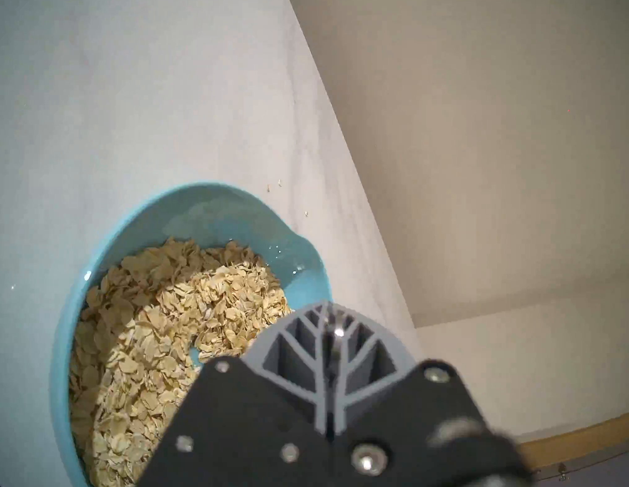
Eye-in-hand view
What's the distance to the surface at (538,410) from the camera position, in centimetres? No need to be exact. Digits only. 96
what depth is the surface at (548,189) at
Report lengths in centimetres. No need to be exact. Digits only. 93
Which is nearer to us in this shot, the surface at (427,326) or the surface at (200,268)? surface at (200,268)
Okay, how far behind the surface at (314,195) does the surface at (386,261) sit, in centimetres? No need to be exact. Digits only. 45
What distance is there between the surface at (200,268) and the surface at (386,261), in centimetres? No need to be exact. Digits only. 79
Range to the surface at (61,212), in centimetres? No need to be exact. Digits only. 13
